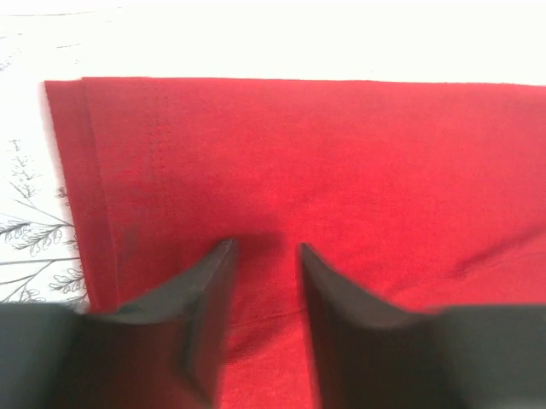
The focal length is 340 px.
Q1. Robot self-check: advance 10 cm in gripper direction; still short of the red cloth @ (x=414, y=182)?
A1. No.

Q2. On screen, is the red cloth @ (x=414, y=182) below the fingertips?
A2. No.

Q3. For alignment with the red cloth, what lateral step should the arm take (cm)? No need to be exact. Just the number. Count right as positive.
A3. +8

